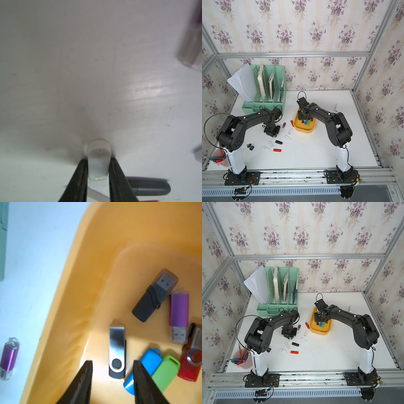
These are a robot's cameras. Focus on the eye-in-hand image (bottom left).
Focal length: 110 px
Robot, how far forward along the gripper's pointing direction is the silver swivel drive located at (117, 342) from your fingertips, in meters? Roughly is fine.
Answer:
0.03 meters
